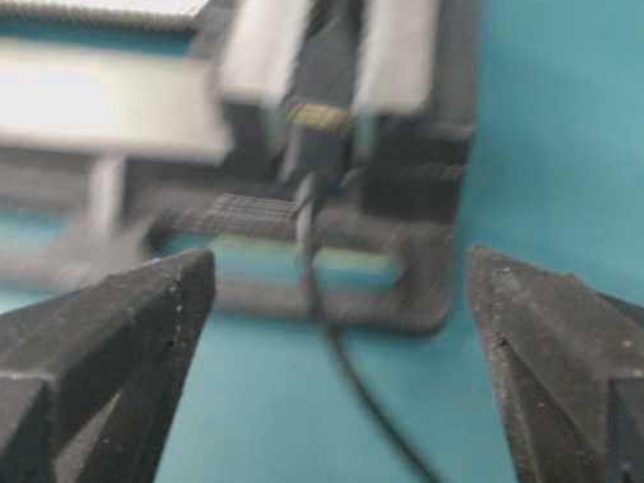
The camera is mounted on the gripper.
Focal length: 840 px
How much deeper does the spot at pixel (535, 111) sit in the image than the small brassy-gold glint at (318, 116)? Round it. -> Approximately 9 cm.
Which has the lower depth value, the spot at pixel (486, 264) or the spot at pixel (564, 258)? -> The spot at pixel (486, 264).
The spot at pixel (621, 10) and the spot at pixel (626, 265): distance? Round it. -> Approximately 14 cm.
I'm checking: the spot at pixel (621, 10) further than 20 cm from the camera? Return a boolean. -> True
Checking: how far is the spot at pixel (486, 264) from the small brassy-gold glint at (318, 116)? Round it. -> Approximately 9 cm.
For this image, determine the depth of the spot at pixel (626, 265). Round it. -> Approximately 26 cm.
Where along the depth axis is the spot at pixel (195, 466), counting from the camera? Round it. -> Approximately 22 cm.
